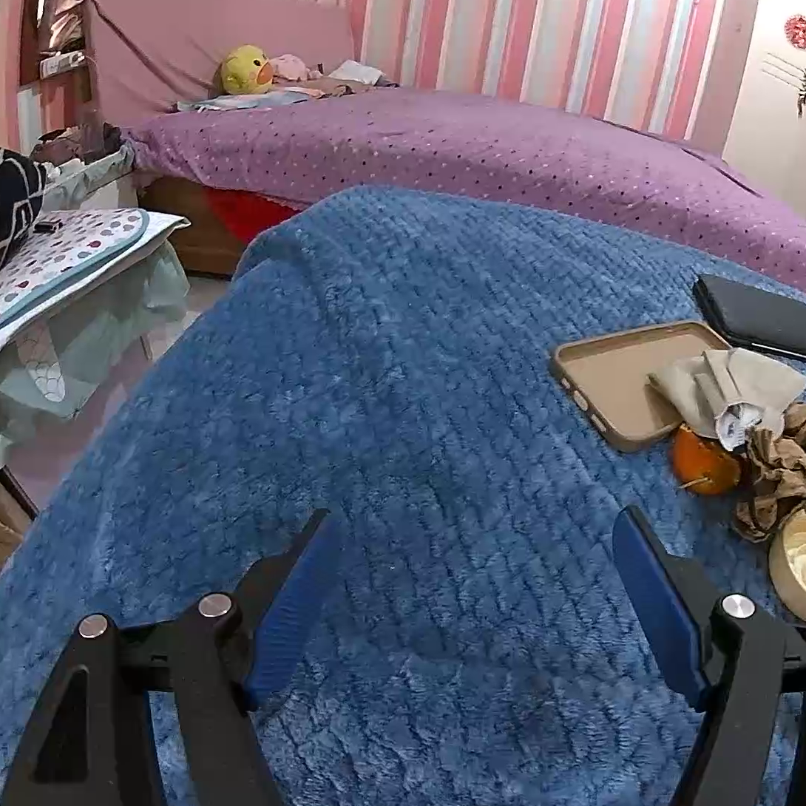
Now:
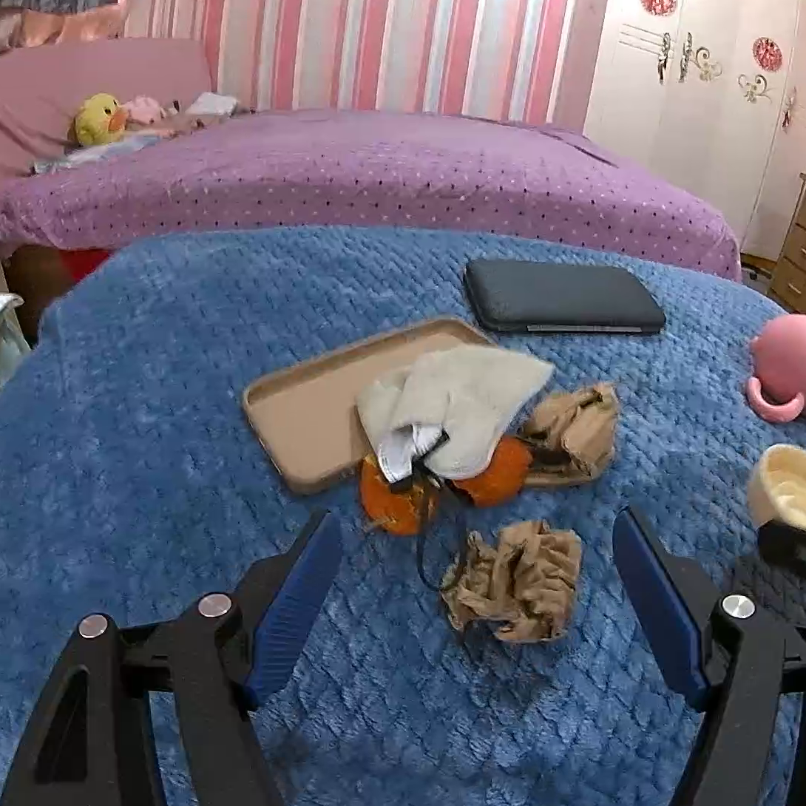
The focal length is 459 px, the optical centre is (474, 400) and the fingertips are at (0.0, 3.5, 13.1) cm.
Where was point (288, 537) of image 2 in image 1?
[622, 487]
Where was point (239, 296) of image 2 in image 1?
[504, 260]
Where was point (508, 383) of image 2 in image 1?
[778, 386]
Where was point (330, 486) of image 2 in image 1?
[644, 448]
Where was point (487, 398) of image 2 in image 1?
[764, 395]
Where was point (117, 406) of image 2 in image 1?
[406, 340]
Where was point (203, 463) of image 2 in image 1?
[528, 409]
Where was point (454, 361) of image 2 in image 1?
[738, 360]
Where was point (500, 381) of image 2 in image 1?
[772, 383]
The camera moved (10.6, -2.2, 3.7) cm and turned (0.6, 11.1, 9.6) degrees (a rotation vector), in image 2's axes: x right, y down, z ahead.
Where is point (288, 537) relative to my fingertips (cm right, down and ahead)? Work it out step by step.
Same point in image 1: (622, 487)
Lens distortion: too large to triangulate
Estimated depth ≈ 16.5 cm
Right of the camera ≈ -7.3 cm
Down from the camera ≈ 5.4 cm
From the fingertips = (right, down, depth) - fingertips = (-7.3, 5.4, 16.5) - (0.0, 3.5, 13.1) = (-7.3, 1.9, 3.4) cm
Between the fingers? no
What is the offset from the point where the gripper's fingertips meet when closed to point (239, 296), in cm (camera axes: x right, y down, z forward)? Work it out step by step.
Same point in image 1: (504, 260)
Lens distortion: too large to triangulate
Estimated depth ≈ 28.3 cm
Right of the camera ≈ -16.3 cm
Down from the camera ≈ -7.2 cm
From the fingertips = (right, down, depth) - fingertips = (-16.3, -7.2, 28.3) - (0.0, 3.5, 13.1) = (-16.3, -10.7, 15.2) cm
Between the fingers? no
